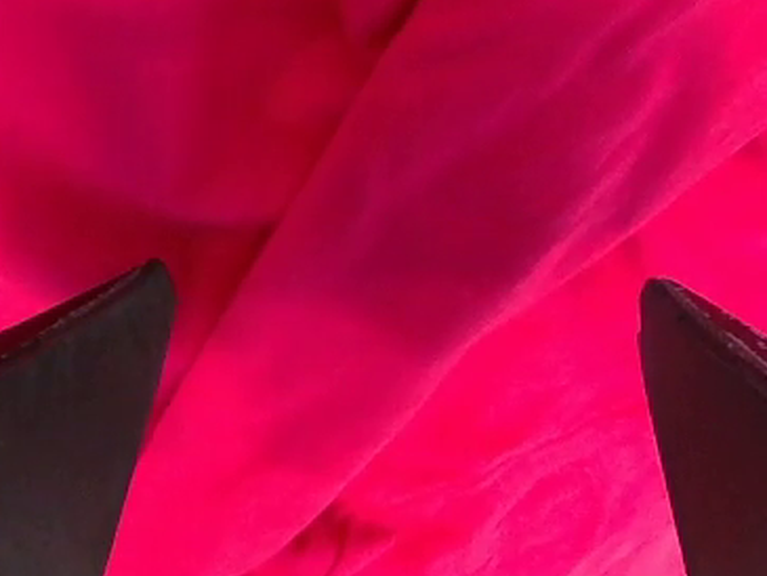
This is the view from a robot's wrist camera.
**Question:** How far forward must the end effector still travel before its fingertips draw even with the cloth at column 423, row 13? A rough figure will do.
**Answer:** 1 in

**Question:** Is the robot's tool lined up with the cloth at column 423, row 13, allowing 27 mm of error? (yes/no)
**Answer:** no

